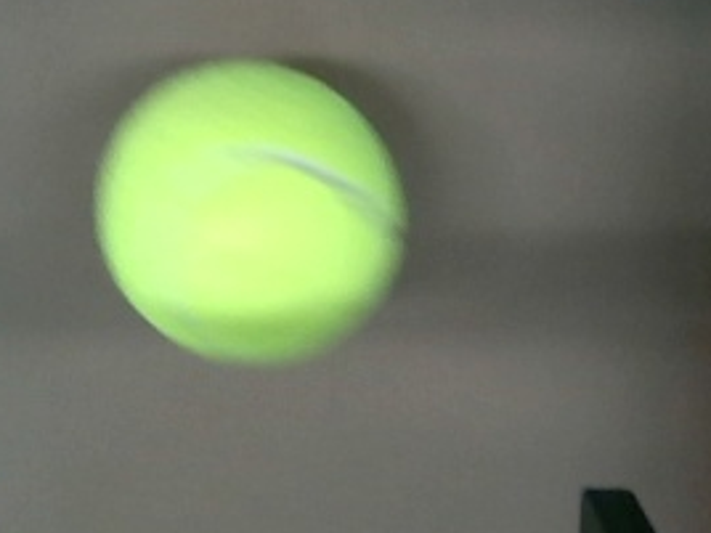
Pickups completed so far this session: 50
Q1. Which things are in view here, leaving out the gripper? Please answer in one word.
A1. Ball

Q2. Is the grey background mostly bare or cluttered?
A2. Mostly bare

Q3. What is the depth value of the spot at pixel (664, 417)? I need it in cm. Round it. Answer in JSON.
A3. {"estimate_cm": 31}

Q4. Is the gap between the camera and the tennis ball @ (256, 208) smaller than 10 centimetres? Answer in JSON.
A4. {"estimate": false}

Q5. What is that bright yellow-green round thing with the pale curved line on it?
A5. A tennis ball

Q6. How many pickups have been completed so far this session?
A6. 50 pickups have been completed so far this session.

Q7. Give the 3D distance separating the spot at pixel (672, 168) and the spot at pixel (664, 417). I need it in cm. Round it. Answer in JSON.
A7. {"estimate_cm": 8}

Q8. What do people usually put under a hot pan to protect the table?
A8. A trivet

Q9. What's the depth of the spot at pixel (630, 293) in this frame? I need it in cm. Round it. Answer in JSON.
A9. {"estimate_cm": 29}

